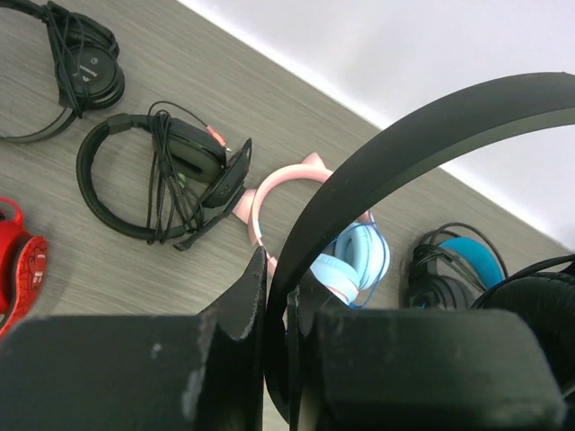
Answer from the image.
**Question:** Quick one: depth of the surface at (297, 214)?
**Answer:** 51.3 cm

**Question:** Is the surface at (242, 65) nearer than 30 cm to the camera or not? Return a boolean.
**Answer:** false

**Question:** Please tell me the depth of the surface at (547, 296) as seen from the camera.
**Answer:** 13.5 cm

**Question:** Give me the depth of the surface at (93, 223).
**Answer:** 40.2 cm

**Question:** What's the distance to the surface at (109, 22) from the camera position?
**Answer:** 47.6 cm

